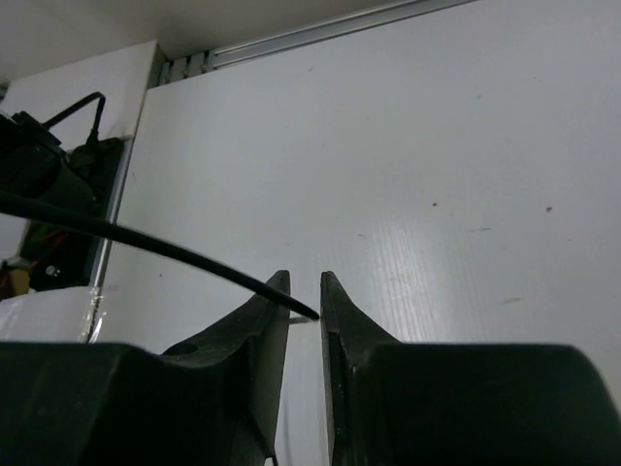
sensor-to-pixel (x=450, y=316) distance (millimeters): 295
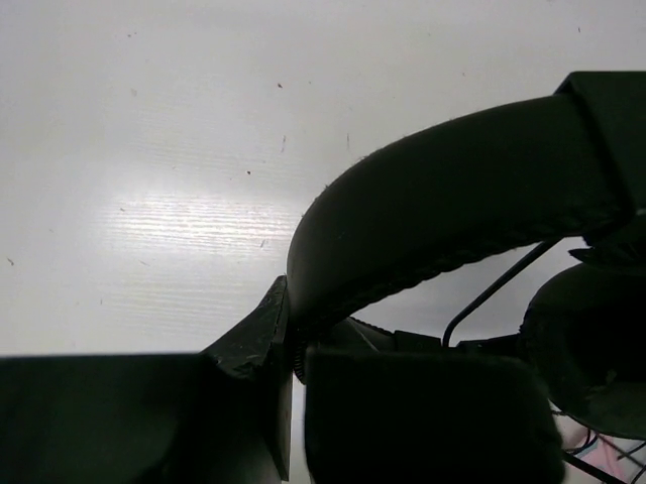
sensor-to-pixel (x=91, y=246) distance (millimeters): 383
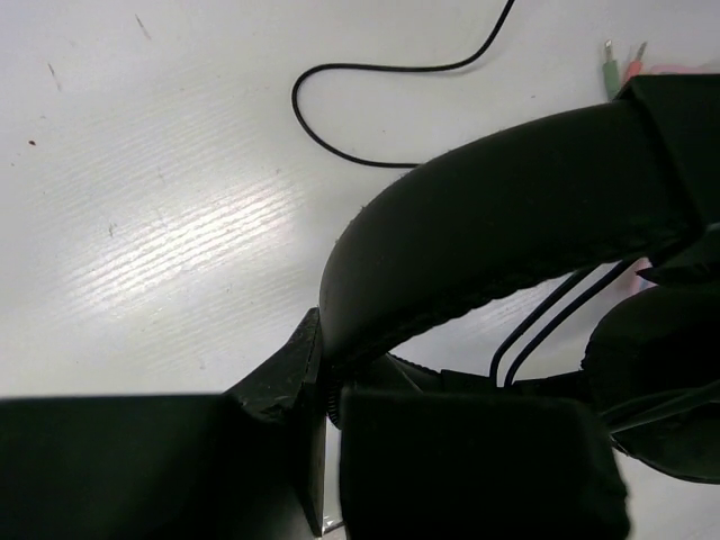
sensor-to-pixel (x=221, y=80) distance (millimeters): 291
